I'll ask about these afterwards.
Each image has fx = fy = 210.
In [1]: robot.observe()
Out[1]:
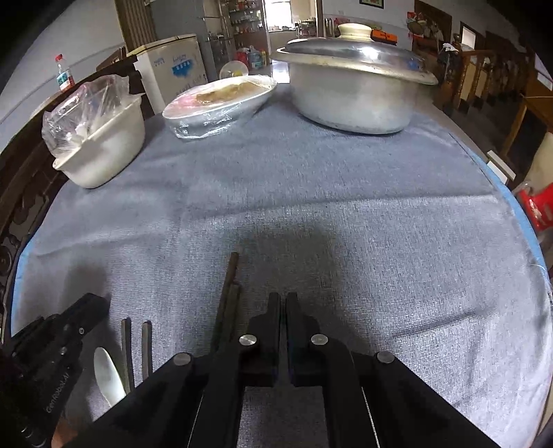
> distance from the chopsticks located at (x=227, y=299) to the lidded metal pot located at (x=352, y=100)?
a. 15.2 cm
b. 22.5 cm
b. 22.5 cm
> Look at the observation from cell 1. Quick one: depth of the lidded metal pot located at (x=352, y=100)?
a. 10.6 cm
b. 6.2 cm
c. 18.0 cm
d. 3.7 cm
c. 18.0 cm
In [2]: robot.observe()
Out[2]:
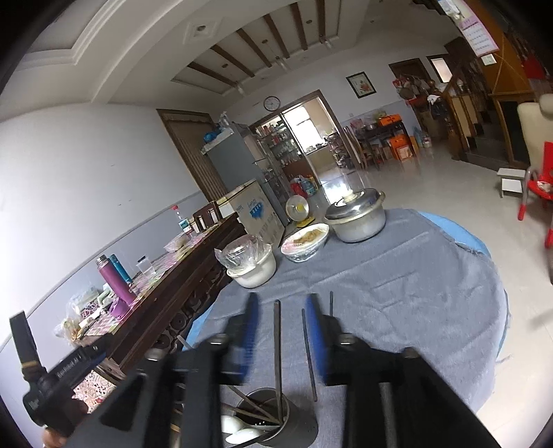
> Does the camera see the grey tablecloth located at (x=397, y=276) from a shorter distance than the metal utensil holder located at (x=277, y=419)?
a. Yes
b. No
b. No
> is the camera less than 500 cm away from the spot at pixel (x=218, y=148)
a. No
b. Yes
b. Yes
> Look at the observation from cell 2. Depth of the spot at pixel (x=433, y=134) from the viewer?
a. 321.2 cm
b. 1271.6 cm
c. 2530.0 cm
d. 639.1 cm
a. 321.2 cm
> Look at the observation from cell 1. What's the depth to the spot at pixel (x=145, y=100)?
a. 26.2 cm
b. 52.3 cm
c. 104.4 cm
b. 52.3 cm
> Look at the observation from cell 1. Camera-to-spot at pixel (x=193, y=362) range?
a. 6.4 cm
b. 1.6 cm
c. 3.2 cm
a. 6.4 cm
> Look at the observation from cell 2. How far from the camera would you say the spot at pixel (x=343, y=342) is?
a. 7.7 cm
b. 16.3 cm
a. 7.7 cm
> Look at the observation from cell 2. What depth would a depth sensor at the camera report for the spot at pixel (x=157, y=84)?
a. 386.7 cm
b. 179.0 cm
b. 179.0 cm
